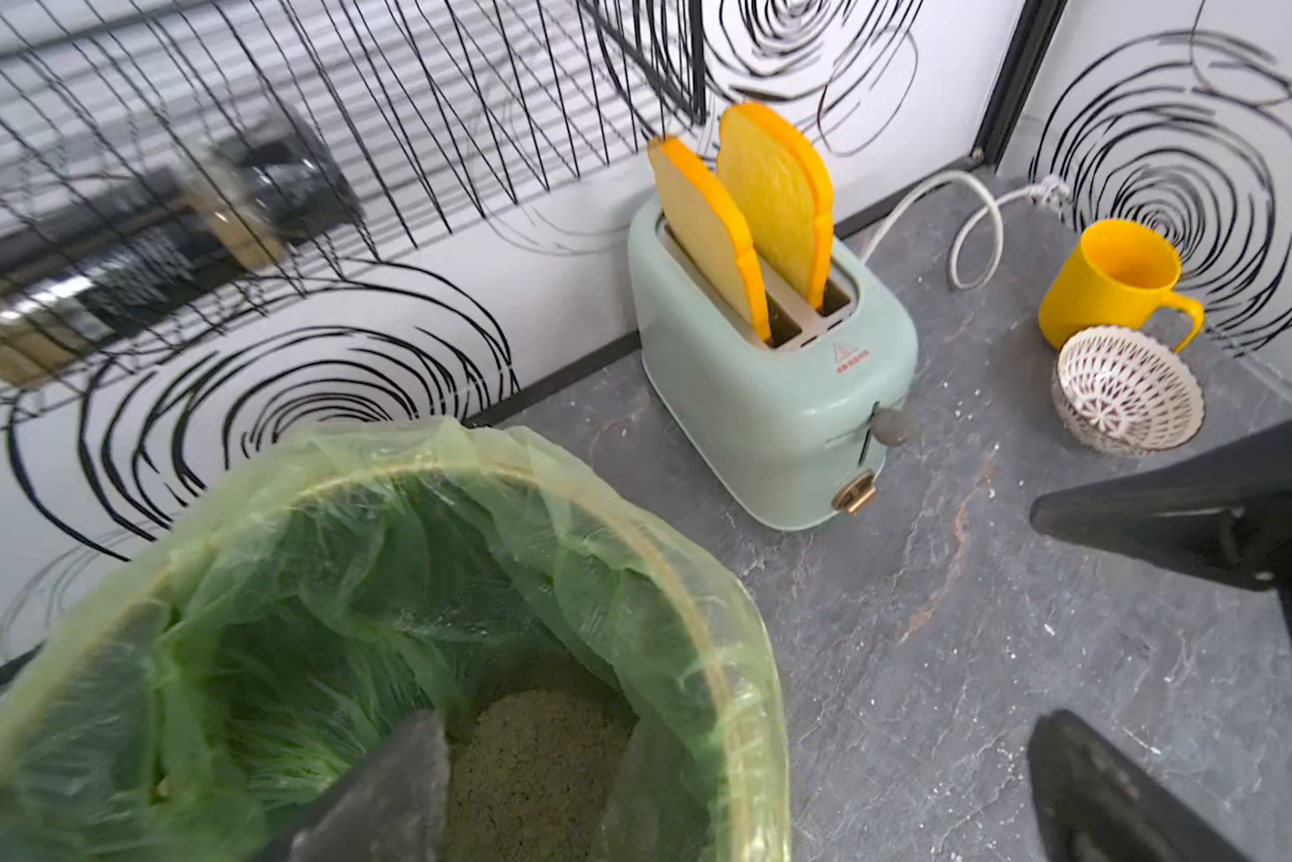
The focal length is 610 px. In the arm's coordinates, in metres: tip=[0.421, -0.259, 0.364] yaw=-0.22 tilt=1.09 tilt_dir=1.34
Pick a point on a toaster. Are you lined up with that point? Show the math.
Toaster: pixel (782, 409)
Going straight down, the gripper lands at: (728, 787)
Gap right in the picture ≈ 0.032 m
Gap up in the picture ≈ 0.188 m
Picture right, in the arm's axes = (cos(yaw), sin(yaw)) = (cos(-0.22), sin(-0.22)) = (0.976, -0.218)
Picture up, in the arm's axes = (-sin(yaw), cos(yaw)) = (0.218, 0.976)
Move = gap right × picture right + gap up × picture up = 0.032 × (0.976, -0.218) + 0.188 × (0.218, 0.976) = (0.072, 0.177) m
Goal = tip + move = (0.421, -0.259) + (0.072, 0.177) = (0.493, -0.082) m
Distance to move = √(0.072² + 0.177²) = 0.191 m
Lined up (within 0.02 m)? 0.191 ≥ 0.02, so no
